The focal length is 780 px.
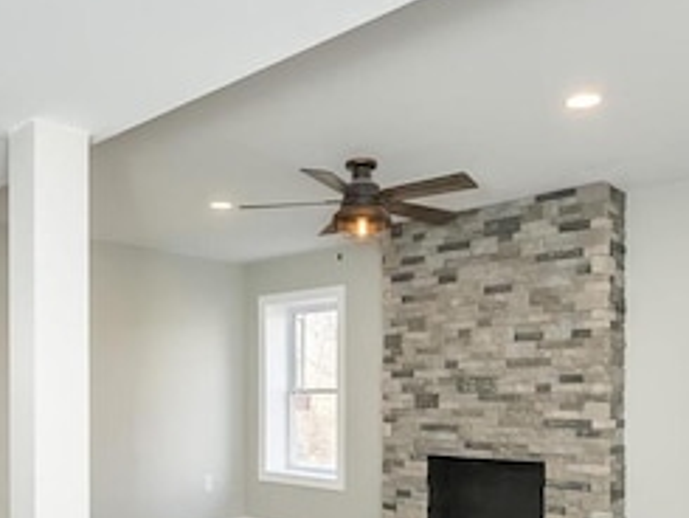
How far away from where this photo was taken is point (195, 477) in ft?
20.4

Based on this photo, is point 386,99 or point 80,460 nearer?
point 80,460

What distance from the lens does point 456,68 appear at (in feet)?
9.65

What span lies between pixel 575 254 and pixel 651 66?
1.73 m

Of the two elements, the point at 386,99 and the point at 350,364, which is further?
the point at 350,364

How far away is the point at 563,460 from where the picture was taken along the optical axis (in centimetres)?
440

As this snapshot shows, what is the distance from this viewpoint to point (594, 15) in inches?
101

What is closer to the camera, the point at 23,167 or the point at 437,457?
the point at 23,167

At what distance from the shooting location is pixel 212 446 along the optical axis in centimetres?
639

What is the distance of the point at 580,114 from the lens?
341 cm

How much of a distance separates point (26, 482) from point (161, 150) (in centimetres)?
182

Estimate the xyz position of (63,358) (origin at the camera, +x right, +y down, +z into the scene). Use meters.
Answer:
(-0.94, 0.34, 2.53)

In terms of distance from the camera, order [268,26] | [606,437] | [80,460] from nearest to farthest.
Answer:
1. [268,26]
2. [80,460]
3. [606,437]

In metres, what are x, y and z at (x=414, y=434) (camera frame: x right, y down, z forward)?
(0.47, 1.19, 5.08)

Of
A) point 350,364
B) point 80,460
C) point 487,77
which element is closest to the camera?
point 80,460

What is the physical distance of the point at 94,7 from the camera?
1974mm

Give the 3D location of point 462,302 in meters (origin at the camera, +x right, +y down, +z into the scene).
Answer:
(0.74, 0.31, 4.98)

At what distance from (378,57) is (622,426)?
2.74 m

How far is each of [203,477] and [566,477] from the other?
125 inches

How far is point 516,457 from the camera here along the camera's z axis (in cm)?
459

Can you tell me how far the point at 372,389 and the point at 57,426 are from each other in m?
3.56

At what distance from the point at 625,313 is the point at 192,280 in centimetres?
348

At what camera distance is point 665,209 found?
4521mm
